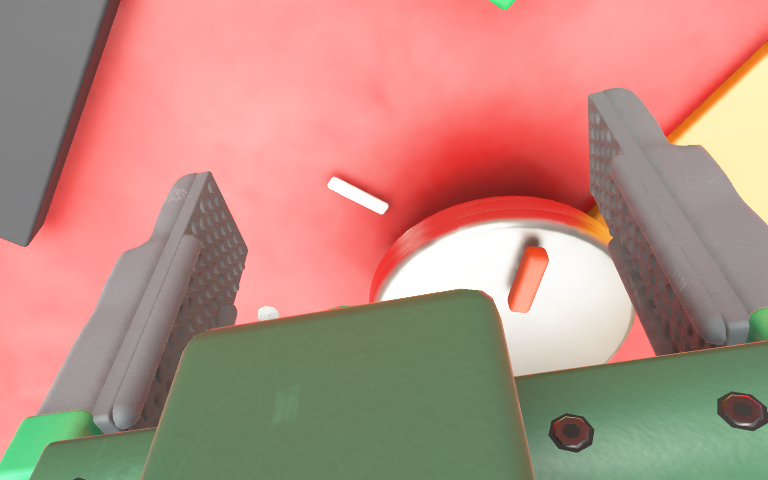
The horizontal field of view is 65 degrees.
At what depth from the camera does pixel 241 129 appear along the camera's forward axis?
239 mm

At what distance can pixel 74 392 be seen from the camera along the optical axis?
0.334 ft

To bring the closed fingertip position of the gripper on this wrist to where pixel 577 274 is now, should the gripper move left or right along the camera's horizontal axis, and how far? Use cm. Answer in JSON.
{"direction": "right", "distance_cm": 6.8}

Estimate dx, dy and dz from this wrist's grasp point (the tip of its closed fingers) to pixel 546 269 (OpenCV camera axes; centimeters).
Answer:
(5.6, 2.7, 6.8)

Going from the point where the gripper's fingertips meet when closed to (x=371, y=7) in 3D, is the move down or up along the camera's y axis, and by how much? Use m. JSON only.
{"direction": "up", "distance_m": 0.065}

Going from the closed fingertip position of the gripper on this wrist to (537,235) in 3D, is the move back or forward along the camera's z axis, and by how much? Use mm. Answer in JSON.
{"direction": "forward", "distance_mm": 58}

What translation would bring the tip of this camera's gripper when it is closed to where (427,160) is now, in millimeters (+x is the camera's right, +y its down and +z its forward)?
(13, -17, 90)

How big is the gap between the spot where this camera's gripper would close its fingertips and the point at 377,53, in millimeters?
81

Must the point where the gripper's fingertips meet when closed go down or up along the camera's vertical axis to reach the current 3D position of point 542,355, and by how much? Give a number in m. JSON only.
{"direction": "down", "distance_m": 0.065}

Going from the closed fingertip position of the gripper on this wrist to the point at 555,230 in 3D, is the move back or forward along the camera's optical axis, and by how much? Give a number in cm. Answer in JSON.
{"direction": "forward", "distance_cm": 5.7}

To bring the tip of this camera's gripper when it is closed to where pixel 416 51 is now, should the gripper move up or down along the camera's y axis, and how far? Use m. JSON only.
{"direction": "up", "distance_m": 0.053}

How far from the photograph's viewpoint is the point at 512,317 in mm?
242

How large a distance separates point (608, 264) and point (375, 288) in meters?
0.089

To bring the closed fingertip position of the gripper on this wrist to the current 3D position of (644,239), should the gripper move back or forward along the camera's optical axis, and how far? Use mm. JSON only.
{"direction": "back", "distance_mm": 43}

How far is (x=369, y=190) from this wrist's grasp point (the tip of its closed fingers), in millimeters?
101

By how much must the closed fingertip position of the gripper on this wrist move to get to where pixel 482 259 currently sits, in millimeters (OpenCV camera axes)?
(32, 23, 65)

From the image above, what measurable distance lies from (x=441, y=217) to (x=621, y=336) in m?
0.094

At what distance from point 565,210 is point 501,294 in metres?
0.040

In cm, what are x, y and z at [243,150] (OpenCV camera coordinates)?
(-5.7, -3.6, 24.5)

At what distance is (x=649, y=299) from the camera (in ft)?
0.389
